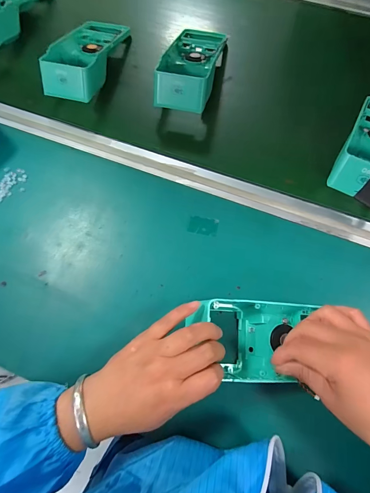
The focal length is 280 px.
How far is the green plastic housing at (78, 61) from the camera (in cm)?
46.8
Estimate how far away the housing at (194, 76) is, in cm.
45.2
